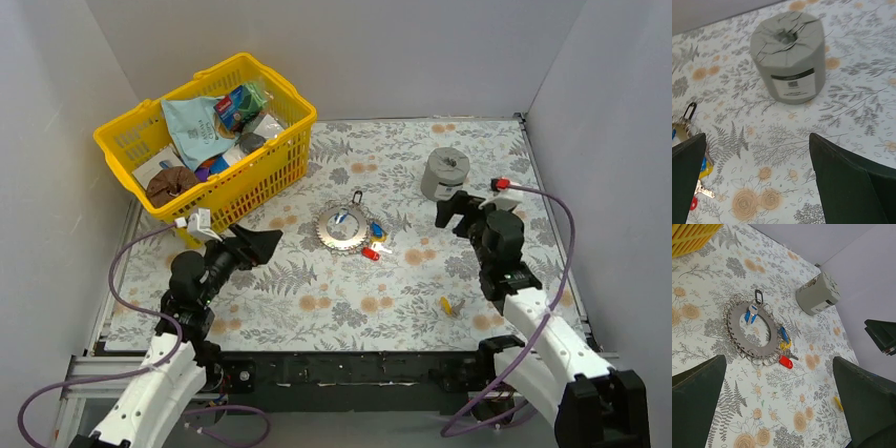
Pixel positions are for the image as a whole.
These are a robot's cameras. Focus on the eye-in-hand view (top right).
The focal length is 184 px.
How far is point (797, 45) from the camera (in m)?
0.244
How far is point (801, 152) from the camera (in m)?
0.292
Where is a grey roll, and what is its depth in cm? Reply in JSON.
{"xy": [791, 51], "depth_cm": 24.4}
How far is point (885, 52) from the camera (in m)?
0.321
